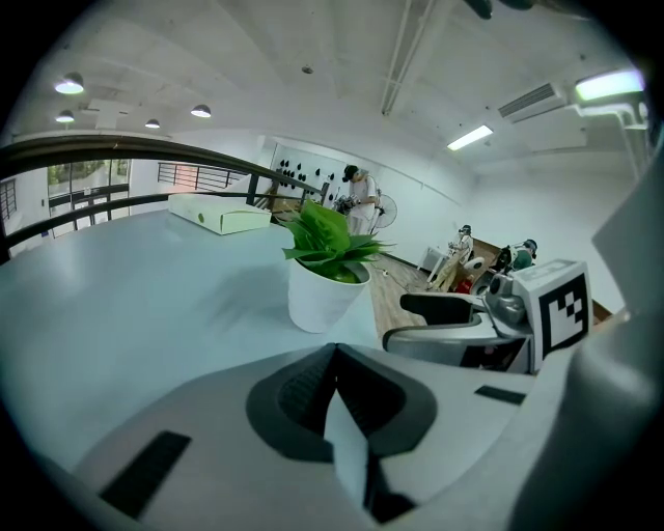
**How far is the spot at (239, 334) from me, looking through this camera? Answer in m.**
0.167m

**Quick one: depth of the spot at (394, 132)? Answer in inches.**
109.1in

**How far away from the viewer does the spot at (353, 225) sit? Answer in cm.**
238.5cm

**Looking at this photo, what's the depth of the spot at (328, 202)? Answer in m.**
5.167m

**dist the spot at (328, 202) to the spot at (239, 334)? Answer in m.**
5.506m

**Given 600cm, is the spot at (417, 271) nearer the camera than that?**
yes

